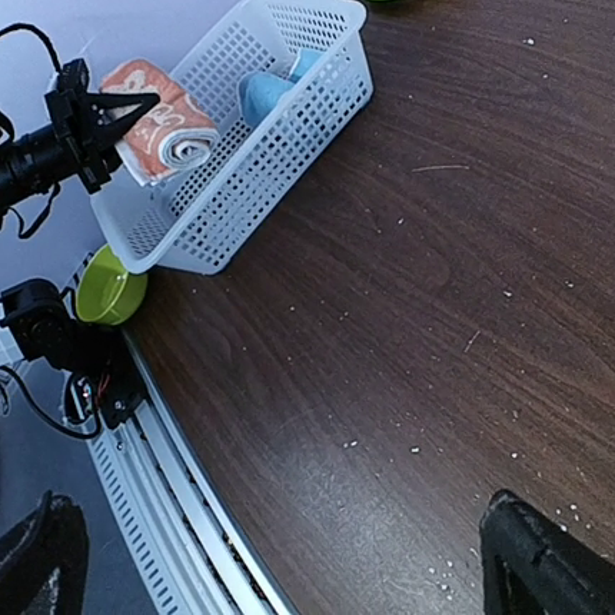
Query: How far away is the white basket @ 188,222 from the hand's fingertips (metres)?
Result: 0.353 m.
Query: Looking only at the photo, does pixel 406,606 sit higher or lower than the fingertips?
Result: Lower.
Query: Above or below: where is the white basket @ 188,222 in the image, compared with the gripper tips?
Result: Above.
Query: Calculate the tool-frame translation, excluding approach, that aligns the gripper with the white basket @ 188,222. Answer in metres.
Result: 0.078 m to the left, 0.045 m down.
